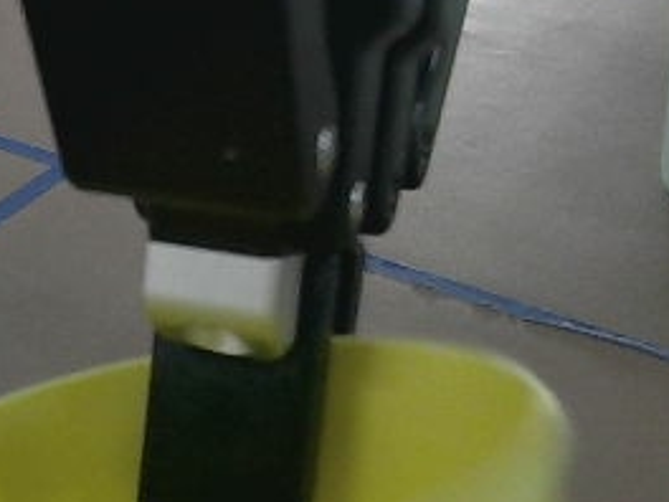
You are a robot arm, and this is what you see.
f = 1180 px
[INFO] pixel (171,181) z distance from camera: 5.0 in
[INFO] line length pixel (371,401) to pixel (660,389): 10.2 in
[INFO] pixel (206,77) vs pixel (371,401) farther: pixel (371,401)
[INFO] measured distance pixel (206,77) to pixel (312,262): 1.5 in
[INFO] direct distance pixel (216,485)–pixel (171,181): 1.7 in
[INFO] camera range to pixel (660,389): 15.5 in
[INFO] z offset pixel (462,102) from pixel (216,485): 16.6 in
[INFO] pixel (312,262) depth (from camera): 5.8 in
